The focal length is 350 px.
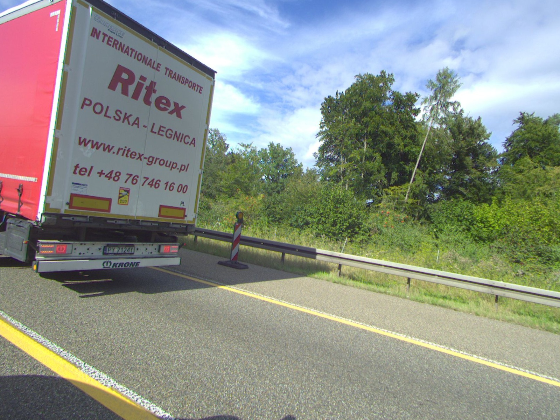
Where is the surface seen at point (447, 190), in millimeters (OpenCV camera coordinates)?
(29179, -3318, 58891)

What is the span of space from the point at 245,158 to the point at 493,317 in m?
43.6

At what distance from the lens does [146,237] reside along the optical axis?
20.0 ft

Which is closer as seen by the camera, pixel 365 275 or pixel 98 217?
pixel 98 217

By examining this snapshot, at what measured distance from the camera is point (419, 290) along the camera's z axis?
32.5 feet

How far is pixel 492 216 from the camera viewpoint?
56.3ft

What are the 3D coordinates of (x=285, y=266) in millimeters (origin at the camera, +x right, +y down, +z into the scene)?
(165, 1650, 10463)

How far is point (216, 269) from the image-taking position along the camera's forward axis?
350 inches

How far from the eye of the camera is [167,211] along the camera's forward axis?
5768 millimetres

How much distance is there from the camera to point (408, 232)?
21.5m

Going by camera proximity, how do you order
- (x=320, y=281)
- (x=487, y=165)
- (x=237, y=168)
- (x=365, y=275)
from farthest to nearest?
(x=487, y=165), (x=237, y=168), (x=365, y=275), (x=320, y=281)

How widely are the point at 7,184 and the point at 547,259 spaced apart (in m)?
18.0

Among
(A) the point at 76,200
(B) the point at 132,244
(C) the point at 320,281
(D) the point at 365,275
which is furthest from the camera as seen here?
(D) the point at 365,275

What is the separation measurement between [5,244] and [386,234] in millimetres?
16106

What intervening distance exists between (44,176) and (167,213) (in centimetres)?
177

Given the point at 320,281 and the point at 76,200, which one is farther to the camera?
the point at 320,281

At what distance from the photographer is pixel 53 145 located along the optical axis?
4.40 metres

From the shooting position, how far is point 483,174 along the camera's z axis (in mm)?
54277

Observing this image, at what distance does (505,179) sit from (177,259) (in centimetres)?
5761

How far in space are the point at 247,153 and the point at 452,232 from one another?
35.5m

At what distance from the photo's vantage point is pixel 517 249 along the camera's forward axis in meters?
14.9

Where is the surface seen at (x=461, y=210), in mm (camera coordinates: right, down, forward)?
(9771, 46, 18220)

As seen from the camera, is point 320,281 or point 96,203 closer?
point 96,203
